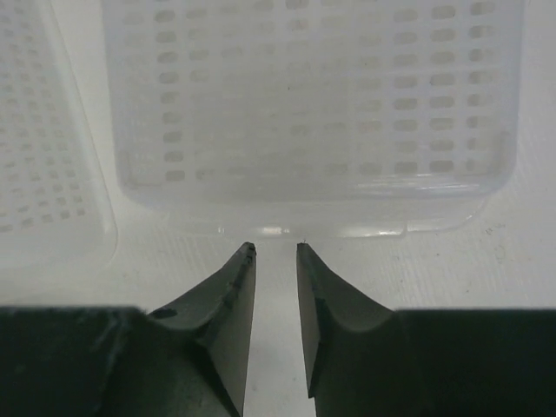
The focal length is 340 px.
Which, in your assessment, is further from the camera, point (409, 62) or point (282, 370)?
point (282, 370)

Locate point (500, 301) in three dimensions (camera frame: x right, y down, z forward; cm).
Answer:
(16.7, 6.8, 25.2)

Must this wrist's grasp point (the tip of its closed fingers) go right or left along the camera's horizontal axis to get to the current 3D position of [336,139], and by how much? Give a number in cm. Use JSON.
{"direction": "right", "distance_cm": 4.2}

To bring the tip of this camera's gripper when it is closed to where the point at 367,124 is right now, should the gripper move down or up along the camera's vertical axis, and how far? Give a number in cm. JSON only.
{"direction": "up", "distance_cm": 7.9}

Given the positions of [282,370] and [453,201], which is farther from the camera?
[282,370]

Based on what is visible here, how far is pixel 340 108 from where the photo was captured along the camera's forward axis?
23.7 centimetres

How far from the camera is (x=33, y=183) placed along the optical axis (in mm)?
242

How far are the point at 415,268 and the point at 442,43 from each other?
0.522ft

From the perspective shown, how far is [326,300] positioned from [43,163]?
10.13 inches

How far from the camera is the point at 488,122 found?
0.23 meters

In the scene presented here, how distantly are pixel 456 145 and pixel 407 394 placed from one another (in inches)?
9.23

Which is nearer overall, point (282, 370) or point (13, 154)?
point (13, 154)

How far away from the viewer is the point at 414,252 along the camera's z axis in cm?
25.4

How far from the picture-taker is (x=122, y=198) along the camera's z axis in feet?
0.91

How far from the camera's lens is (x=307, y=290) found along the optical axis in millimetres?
106

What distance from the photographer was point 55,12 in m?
0.26

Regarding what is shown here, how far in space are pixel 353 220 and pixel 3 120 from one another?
261mm

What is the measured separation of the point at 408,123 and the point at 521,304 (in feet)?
0.53

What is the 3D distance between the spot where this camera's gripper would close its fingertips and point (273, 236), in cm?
11.6

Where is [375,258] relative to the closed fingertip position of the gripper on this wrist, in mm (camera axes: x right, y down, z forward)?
(75, 19, 109)

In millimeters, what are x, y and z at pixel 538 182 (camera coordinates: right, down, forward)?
(184, -21, 237)

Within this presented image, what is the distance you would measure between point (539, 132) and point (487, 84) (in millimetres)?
50

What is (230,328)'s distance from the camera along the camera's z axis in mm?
79

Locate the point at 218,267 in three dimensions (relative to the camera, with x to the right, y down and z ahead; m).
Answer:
(-0.049, 0.046, 0.274)

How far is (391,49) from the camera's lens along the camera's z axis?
23.2 cm
